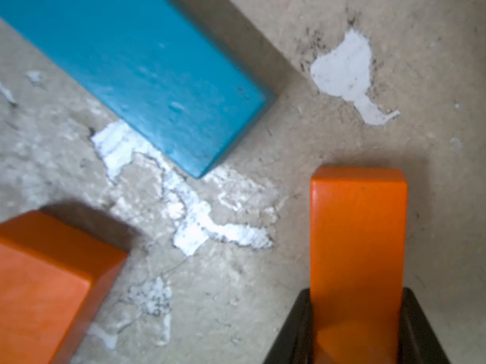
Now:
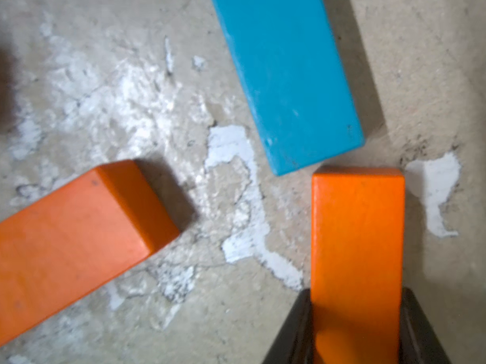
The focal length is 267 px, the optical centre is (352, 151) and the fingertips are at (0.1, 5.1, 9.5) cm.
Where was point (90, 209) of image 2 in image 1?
[6, 273]
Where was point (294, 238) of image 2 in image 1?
[238, 201]
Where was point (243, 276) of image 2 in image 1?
[211, 260]
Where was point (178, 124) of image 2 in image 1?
[58, 151]
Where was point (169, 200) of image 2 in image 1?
[97, 229]
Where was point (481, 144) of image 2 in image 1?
[379, 2]
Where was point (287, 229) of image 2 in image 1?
[226, 196]
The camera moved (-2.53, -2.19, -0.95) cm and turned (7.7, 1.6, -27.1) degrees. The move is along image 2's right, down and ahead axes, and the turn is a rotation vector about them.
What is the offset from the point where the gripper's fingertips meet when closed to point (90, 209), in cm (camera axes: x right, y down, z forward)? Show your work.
Match in image 1: (6, 273)
Lens distortion: small
With the camera's turn undone = (6, 273) rotated by (-7.7, -1.6, 27.1) degrees = (-53, 132)
Disparity in x = -53 − 90 = -143 px
Pixels from centre = -53 − 352 = -405 px
Depth = (focal length × move right − pixels from centre × move ahead) / disparity = (267 × (-2.53) − (-405) × (-0.95)) / (-143) = (-675.51 − 384.75) / (-143) = -1060.26 / (-143) = 7.4 cm
Right of the camera = (x − centre x) × depth / focal length = (90 − 352) × 7.4 / 267 = -7.3 cm
Down from the camera = (y − centre y) × depth / focal length = (209 − 151) × 7.4 / 267 = 1.6 cm
Offset = (right, down, depth) − fingertips = (-7.3, 1.6, 7.4) − (0.1, 5.1, 9.5) = (-7.4, -3.5, -2.1) cm
Between the fingers? no
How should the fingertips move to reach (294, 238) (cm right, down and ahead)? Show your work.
Match in image 1: (238, 201)
Lens distortion: small
With the camera's turn undone = (238, 201) rotated by (-7.7, -1.6, 27.1) degrees = (208, 177)
Disparity in x = 208 − 294 = -86 px
Pixels from centre = 208 − 352 = -144 px
Depth = (focal length × move right − pixels from centre × move ahead) / disparity = (267 × (-2.53) − (-144) × (-0.95)) / (-86) = (-675.51 − 136.8) / (-86) = -812.31 / (-86) = 9.4 cm
Right of the camera ≈ -2.1 cm
Down from the camera ≈ 2.9 cm
Offset = (right, down, depth) − fingertips = (-2.1, 2.9, 9.4) − (0.1, 5.1, 9.5) = (-2.2, -2.2, -0.1) cm
Between the fingers? no
